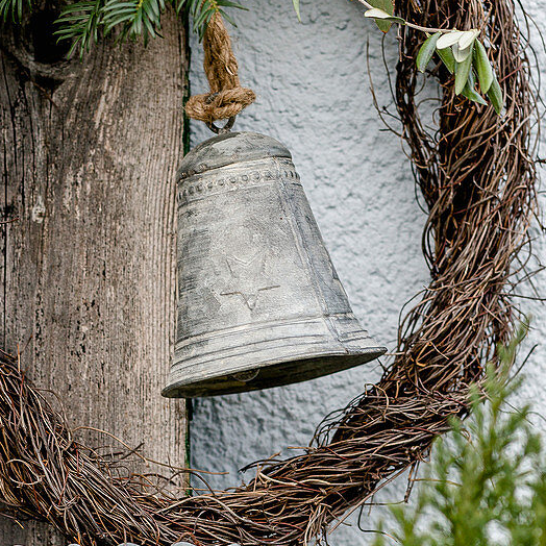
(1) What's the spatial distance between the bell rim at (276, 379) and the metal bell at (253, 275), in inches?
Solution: 4.0 inches
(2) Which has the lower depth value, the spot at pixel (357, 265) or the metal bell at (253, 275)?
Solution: the metal bell at (253, 275)
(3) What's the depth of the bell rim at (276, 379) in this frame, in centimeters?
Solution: 80.5 centimeters
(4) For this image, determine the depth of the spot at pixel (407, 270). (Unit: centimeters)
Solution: 86.4 centimeters
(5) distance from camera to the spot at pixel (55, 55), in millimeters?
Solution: 832 millimeters
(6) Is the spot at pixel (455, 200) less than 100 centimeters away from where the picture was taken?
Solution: yes
